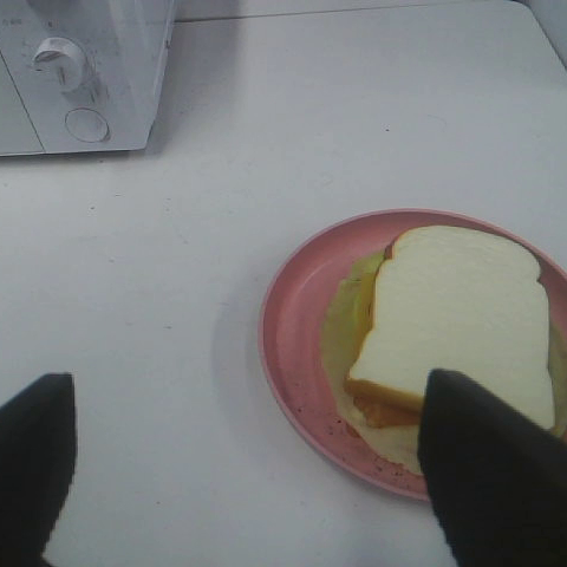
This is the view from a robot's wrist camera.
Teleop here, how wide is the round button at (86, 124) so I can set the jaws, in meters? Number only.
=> 0.036
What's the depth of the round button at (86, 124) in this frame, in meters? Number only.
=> 0.503
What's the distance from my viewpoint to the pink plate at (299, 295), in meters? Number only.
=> 0.417
